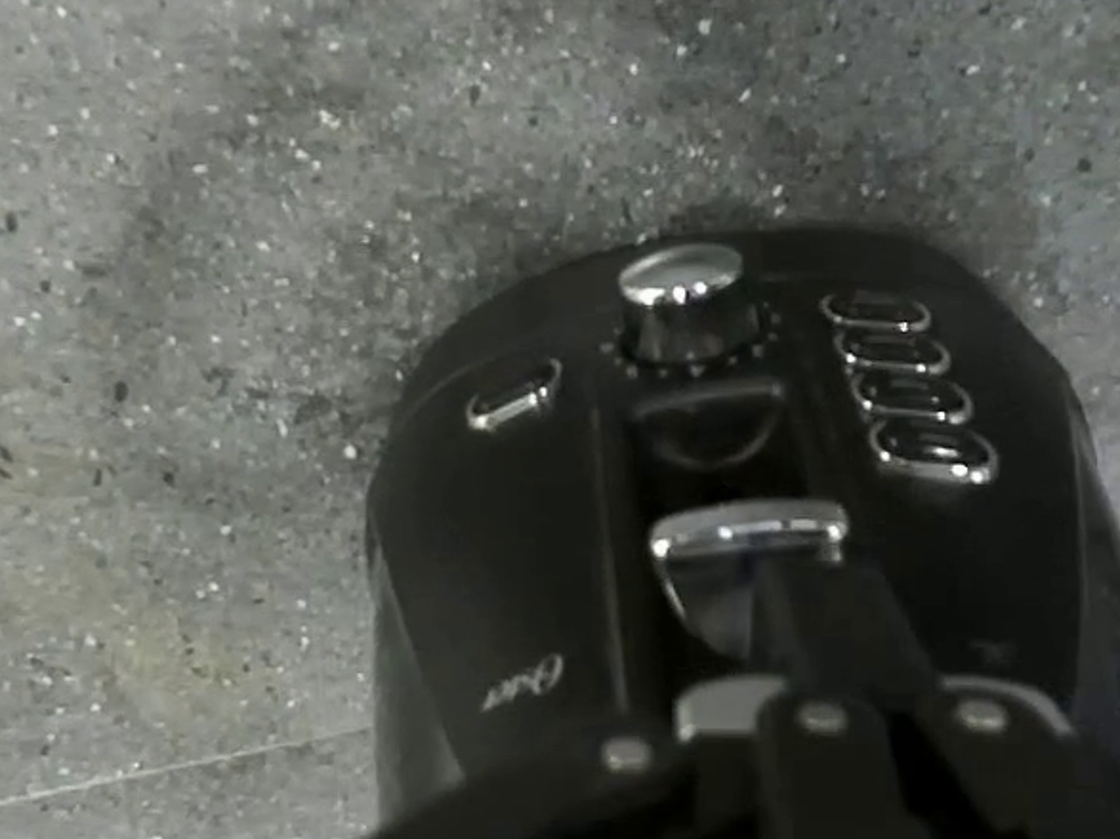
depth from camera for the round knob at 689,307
251 millimeters

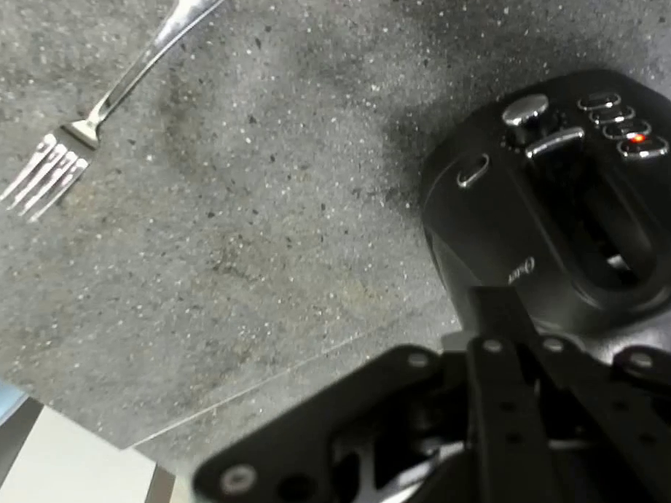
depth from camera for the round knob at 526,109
274 millimeters

